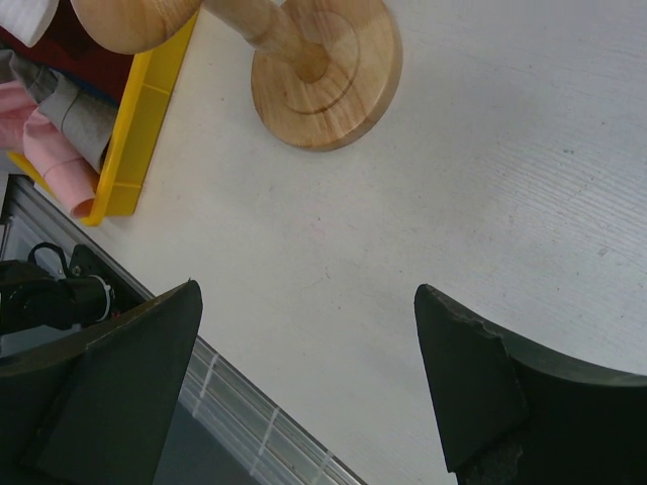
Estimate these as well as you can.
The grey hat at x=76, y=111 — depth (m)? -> Estimated at 0.43 m.
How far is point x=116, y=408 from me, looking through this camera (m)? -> It's roughly 0.09 m from the lens.
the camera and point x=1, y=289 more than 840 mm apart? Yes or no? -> No.
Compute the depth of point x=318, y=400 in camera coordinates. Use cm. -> It's roughly 40 cm from the lens.
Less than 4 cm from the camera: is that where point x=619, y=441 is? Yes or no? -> No.
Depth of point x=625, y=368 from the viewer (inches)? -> 11 in or so.
